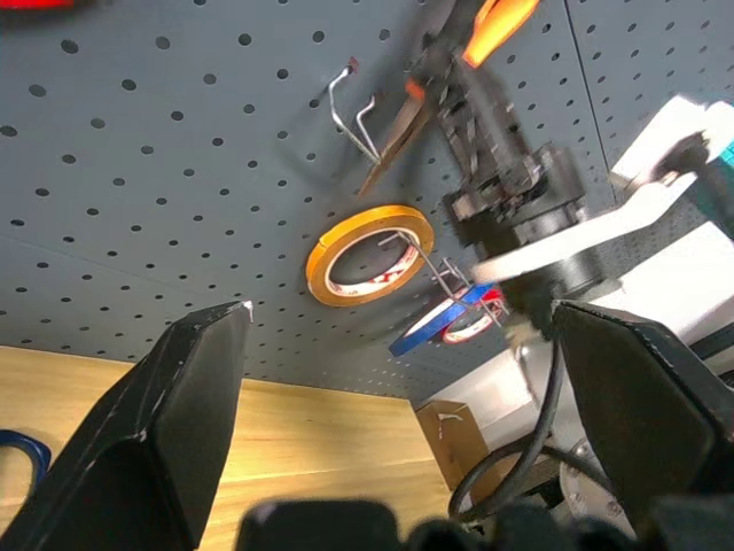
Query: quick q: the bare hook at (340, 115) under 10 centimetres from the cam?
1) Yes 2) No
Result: 2
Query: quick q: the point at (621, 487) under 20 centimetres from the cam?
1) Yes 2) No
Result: 1
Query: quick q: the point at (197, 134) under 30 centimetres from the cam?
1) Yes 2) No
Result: 1
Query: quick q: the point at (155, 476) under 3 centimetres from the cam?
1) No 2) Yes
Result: 1
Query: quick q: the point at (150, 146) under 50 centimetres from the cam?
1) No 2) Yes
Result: 2
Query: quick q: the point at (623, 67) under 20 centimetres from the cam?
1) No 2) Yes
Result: 1
